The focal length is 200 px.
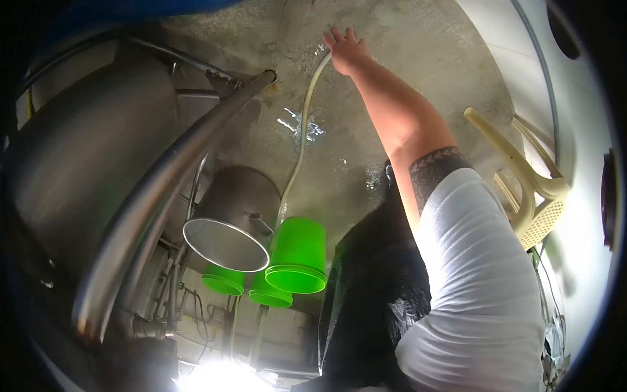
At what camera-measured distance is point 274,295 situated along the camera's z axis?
114.5 centimetres

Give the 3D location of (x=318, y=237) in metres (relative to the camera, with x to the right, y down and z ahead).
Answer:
(0.025, 0.212, 1.019)

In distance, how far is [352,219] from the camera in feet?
3.288

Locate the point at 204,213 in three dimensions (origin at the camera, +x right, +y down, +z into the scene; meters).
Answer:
(-0.377, 0.059, 0.629)

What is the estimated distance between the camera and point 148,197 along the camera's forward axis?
0.493 ft

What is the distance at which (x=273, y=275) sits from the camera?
982 mm

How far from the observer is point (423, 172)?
0.612 ft

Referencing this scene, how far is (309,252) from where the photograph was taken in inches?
38.01

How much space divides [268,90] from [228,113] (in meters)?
0.333

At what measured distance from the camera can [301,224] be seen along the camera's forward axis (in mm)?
1041

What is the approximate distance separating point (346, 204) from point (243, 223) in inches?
19.08

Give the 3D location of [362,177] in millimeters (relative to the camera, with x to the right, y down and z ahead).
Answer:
(198, -76, 806)

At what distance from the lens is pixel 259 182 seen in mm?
837

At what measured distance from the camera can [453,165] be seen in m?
0.169

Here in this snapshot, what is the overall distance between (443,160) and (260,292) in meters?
1.232
